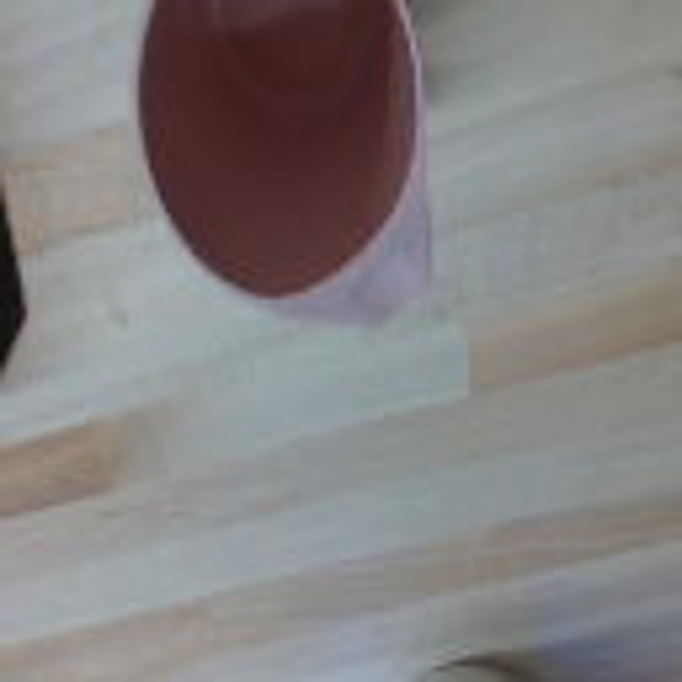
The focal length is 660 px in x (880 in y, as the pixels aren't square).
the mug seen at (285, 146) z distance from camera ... 26.9 cm
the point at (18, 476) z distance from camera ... 36.0 cm
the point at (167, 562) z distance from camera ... 38.4 cm
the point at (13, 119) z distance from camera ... 28.6 cm
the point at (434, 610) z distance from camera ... 39.9 cm
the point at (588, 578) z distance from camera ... 38.9 cm
